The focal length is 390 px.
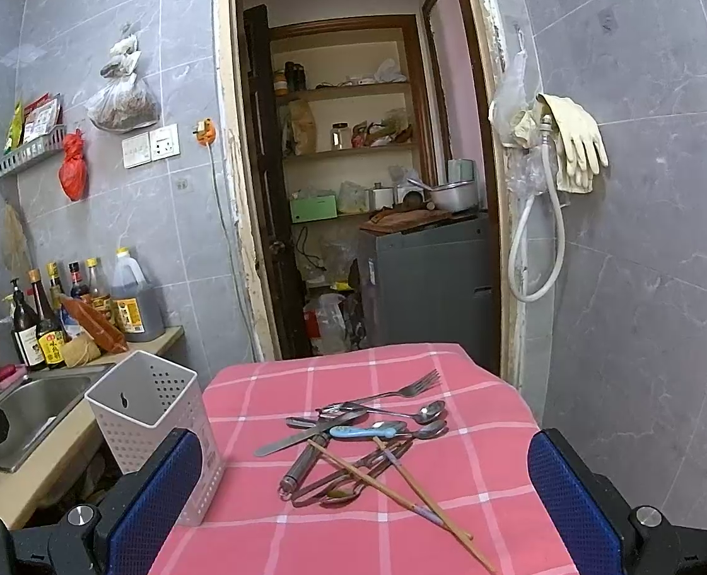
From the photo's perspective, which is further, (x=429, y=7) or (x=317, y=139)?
(x=317, y=139)

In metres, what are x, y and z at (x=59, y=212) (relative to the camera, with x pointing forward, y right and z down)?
(0.910, -0.878, -0.248)

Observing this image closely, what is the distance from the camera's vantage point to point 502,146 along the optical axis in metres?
0.94

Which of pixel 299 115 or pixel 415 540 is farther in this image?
pixel 299 115

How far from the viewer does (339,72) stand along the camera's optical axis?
2.08 metres

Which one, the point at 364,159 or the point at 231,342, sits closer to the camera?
the point at 231,342

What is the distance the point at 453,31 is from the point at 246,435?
1.80 meters

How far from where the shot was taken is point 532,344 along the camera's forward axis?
1056mm

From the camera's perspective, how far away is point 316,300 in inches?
80.11

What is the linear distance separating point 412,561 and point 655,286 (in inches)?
26.11

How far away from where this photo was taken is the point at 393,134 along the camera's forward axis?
2159mm

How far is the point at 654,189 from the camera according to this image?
54.9 centimetres

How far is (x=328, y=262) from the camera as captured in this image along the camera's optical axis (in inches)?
91.30

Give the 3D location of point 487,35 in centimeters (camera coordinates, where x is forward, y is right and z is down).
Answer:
(86.9, 36.0, -70.8)

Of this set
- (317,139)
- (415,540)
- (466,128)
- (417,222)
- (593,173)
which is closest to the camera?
(415,540)

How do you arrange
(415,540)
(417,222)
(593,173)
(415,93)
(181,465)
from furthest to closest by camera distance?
1. (415,93)
2. (417,222)
3. (593,173)
4. (415,540)
5. (181,465)

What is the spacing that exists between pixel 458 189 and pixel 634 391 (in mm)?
1021

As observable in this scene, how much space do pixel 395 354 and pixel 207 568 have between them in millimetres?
457

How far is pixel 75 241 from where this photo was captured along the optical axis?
93.5cm

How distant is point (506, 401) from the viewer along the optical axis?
48.4 cm

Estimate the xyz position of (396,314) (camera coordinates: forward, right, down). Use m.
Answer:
(1.429, 0.158, 0.099)

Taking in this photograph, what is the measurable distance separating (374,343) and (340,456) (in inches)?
50.46

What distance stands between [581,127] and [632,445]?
70.5 cm
